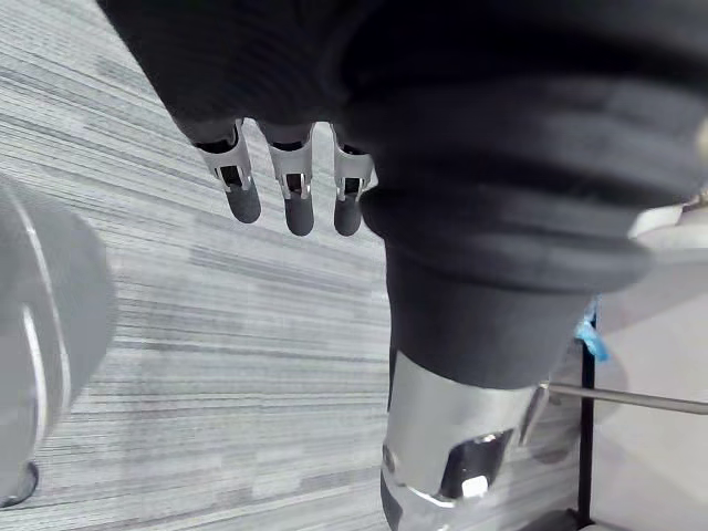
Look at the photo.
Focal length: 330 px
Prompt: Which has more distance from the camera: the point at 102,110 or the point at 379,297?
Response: Looks like the point at 379,297.

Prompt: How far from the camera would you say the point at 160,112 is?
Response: Approximately 0.525 meters.

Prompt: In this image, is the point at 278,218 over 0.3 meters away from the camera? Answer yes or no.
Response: Yes

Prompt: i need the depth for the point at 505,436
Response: I'd estimate 0.079 meters.

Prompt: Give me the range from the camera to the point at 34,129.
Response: I'd estimate 0.431 meters.

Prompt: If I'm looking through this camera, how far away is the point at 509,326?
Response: 0.063 meters.

